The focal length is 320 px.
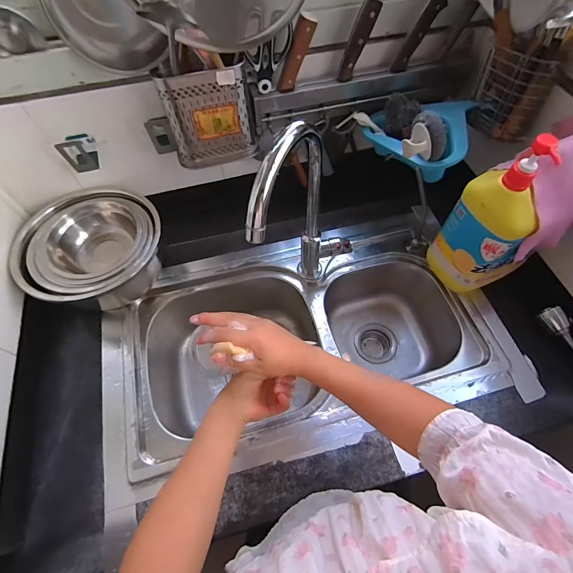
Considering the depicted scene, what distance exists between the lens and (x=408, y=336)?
0.843m

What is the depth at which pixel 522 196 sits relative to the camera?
48.2cm

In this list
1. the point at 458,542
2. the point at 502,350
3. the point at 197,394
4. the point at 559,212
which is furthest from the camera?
the point at 197,394

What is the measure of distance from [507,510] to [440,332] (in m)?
0.573

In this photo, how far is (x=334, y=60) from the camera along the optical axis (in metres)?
0.654

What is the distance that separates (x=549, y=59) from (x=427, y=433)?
634mm

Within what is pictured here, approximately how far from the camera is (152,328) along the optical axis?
0.694 meters

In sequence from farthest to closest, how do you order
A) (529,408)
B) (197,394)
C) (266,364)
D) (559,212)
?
1. (197,394)
2. (529,408)
3. (559,212)
4. (266,364)

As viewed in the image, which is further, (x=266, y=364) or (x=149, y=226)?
(x=149, y=226)

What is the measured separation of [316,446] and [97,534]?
1.199ft

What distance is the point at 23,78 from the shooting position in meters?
0.552

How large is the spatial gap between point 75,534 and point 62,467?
103 mm

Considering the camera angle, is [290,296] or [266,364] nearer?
[266,364]

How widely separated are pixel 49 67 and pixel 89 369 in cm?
52.0

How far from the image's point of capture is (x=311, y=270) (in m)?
0.727

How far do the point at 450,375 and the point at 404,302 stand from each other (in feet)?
0.899

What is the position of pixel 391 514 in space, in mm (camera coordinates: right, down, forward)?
(98, 213, 283)

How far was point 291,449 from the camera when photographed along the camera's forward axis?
0.547m

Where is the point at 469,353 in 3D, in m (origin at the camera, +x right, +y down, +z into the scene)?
(0.375, 0.138, 0.639)

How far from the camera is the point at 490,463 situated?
281 mm

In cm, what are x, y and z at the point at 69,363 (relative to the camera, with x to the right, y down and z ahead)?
(-41.8, 14.9, 62.3)

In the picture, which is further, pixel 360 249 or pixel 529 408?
pixel 360 249

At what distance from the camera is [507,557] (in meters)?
0.198
